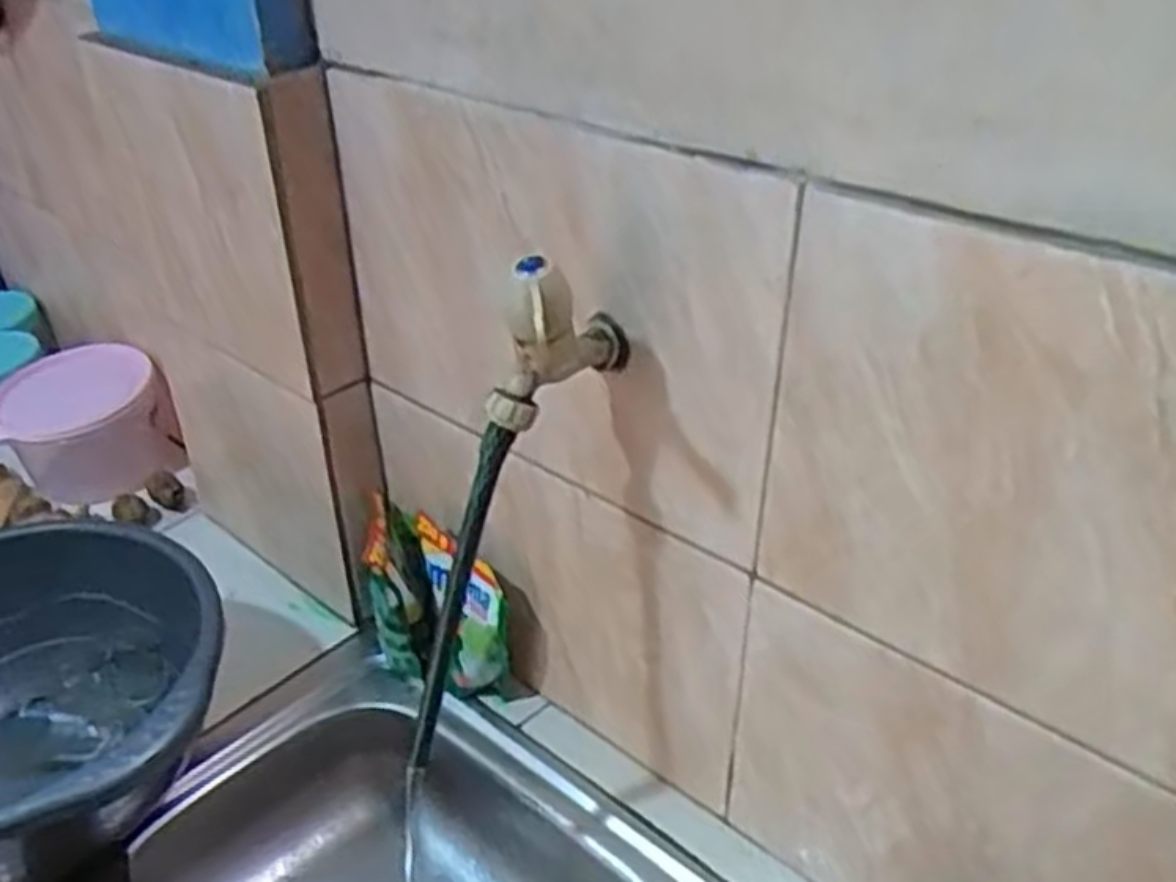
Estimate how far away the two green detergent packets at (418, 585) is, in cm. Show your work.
Endpoints: (419, 512), (419, 681)
Real span: about 15.1 cm
Span in the image = 681 - 512 = 169 px
Focal length: about 1100 px
Depth = focal length * real span / span in the image = 1100 * 15.1 / 169 = 98.3 cm
